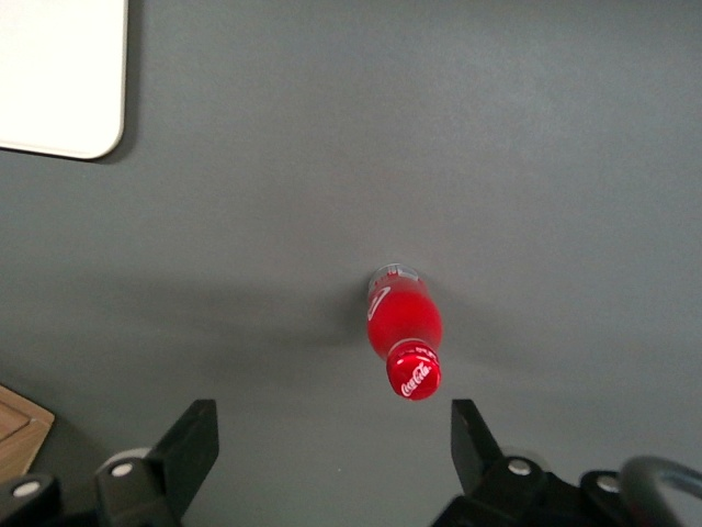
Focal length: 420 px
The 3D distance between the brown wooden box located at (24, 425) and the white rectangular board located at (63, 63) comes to 34 centimetres.
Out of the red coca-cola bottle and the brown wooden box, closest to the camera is the red coca-cola bottle.
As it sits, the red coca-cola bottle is 19 centimetres tall.
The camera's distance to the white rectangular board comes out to 37 centimetres.
